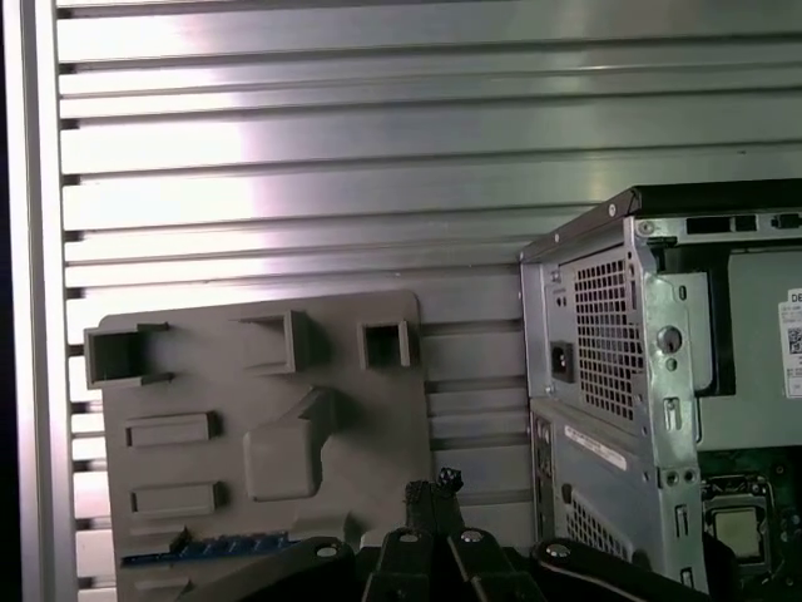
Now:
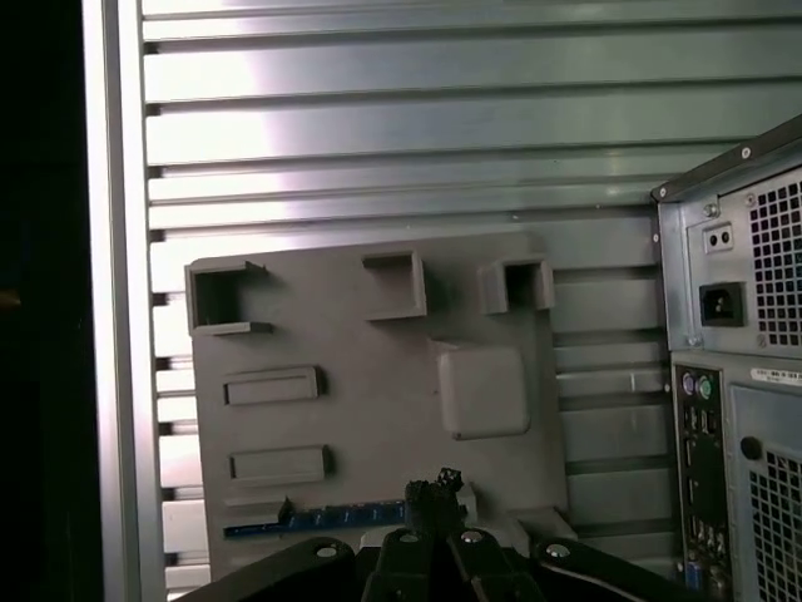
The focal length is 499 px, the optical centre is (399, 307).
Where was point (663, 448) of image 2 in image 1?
[526, 483]
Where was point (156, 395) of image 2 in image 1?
[71, 436]
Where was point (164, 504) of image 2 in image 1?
[77, 534]
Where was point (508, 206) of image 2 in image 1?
[386, 266]
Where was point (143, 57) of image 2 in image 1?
[60, 132]
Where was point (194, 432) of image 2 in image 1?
[105, 469]
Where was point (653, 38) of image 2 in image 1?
[521, 112]
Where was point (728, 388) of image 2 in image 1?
[555, 438]
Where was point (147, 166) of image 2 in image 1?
[64, 230]
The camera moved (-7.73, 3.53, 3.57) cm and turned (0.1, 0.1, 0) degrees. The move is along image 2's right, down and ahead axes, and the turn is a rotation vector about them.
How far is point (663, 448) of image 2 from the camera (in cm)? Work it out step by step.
Match in image 1: (526, 483)
Lens distortion: small
With the camera's turn undone = (526, 483) rotated by (-0.1, -0.1, 0) degrees = (525, 484)
Parallax in x = 525 − 663 = -138 px
Pixels from centre = 525 − 399 = 126 px
Depth = (focal length × move right − pixels from centre × move ahead) / parallax = (499 × (-7.73) − 126 × 3.57) / (-138) = (-3857.27 − 449.82) / (-138) = -4307.09 / (-138) = 31.2 cm
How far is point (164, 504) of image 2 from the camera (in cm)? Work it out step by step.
Match in image 1: (77, 534)
Lens distortion: small
With the camera's turn undone = (77, 534) rotated by (-0.1, -0.1, 0) degrees = (76, 535)
Parallax in x = 76 − 164 = -88 px
Pixels from centre = 76 − 399 = -323 px
Depth = (focal length × move right − pixels from centre × move ahead) / parallax = (499 × (-7.73) − (-323) × 3.57) / (-88) = (-3857.27 − (-1153.11)) / (-88) = -2704.16 / (-88) = 30.7 cm
